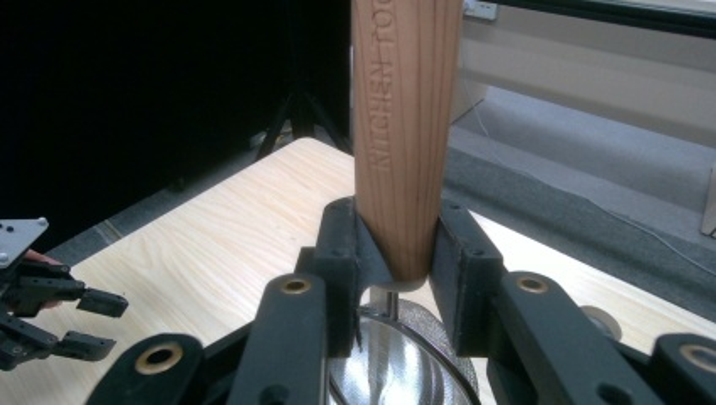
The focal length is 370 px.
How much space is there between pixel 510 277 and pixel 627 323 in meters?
0.448

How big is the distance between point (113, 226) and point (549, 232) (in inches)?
69.05

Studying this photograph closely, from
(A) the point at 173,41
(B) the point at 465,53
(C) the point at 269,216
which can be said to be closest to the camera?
(C) the point at 269,216

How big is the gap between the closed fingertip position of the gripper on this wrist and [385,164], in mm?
32

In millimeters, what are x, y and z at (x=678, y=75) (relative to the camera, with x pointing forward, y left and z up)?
(1221, -1073, 426)

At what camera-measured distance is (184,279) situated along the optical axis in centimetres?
46.1

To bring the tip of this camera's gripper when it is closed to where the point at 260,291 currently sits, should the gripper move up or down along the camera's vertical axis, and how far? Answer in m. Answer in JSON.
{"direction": "down", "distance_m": 0.101}

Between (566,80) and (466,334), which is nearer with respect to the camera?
(466,334)

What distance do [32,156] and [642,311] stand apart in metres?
1.277

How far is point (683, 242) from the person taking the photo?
4.630 feet

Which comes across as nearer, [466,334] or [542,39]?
[466,334]

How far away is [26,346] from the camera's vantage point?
0.953 ft

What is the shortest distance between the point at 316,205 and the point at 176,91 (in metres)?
0.856

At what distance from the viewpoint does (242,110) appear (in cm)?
140.4

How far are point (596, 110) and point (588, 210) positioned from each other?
0.414 m

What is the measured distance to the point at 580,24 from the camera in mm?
1320

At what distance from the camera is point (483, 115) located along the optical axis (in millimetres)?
2181

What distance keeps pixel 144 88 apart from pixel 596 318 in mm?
1206

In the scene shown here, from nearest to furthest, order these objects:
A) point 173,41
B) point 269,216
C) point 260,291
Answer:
point 260,291, point 269,216, point 173,41

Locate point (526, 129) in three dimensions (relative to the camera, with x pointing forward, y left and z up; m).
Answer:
(2.065, -0.951, 0.413)

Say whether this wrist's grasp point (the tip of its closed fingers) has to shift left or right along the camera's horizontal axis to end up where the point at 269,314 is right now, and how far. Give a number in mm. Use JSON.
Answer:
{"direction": "left", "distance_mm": 24}

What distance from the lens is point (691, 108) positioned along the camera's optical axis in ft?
4.095

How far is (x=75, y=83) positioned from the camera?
92.8 cm

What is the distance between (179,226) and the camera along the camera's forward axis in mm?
531

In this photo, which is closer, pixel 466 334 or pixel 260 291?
pixel 466 334

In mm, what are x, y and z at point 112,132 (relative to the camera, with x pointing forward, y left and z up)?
(1049, 705, 201)

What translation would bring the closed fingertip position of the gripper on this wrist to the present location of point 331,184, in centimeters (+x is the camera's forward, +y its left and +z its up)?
(48.7, 5.1, 3.5)
